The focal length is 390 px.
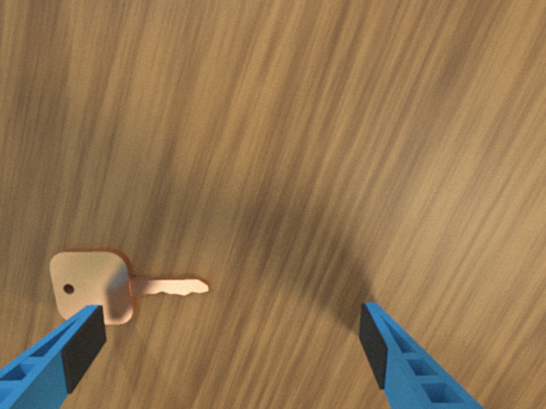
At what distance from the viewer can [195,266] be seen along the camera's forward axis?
13.0 cm

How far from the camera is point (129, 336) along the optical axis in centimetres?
13.9

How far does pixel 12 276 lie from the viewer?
0.446ft

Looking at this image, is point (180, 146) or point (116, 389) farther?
point (116, 389)

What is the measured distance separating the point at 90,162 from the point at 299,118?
68 millimetres

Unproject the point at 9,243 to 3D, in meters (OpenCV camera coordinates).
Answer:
(-0.090, 0.013, 0.133)

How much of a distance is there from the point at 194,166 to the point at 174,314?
0.05 m

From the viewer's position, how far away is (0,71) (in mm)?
117

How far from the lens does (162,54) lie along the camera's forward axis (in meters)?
0.11

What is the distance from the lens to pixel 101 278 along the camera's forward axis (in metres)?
0.13

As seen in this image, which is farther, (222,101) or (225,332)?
(225,332)

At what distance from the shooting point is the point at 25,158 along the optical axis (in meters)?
0.12

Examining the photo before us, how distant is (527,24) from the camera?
10.4cm

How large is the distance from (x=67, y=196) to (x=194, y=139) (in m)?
0.05

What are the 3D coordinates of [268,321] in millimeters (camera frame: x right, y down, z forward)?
(-2, 41, 134)

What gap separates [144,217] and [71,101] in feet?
0.14
